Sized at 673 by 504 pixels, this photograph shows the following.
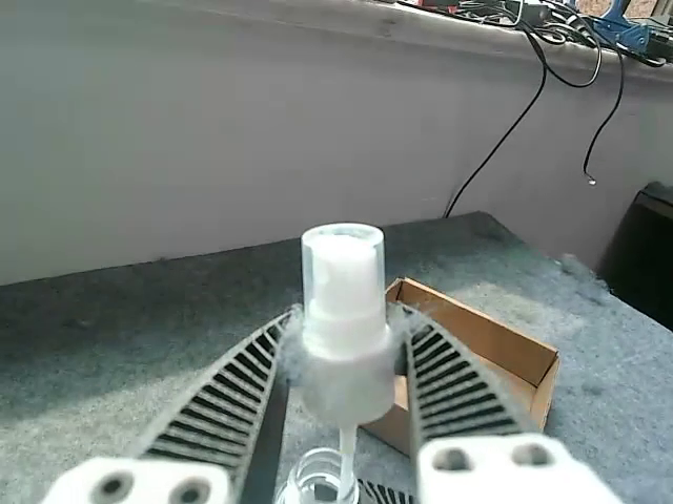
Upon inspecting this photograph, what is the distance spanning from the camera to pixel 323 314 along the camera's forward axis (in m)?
0.101

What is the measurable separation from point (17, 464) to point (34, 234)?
200 millimetres

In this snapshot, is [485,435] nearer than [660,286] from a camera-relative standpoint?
Yes

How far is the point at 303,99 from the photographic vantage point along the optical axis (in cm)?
48.7

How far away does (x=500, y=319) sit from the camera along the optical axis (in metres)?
0.517

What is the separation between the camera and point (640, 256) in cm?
130.0

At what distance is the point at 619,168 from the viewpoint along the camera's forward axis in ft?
3.252

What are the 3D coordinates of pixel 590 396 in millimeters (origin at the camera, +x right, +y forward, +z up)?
(232, 434, -132)

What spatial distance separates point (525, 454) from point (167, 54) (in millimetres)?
411

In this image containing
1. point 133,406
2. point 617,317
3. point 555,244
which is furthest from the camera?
point 555,244

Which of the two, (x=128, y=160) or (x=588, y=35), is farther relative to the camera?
(x=588, y=35)

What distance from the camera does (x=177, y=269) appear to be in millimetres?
483

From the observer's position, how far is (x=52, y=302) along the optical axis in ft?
1.333

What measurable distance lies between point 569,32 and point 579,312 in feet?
1.537

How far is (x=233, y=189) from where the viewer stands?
1.620 feet

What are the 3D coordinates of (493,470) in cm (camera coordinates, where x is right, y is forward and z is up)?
(2.4, 7.4, -3.4)

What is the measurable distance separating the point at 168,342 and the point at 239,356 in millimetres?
311
